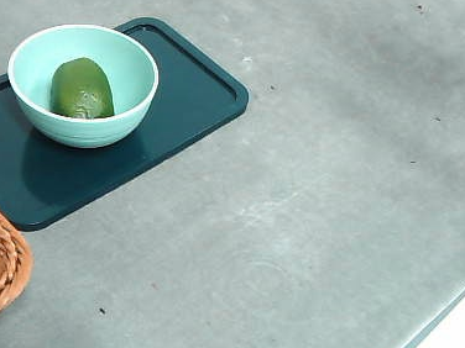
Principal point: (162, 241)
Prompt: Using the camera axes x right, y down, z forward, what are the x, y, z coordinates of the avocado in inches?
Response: (-2.6, -4.8, 18.1)

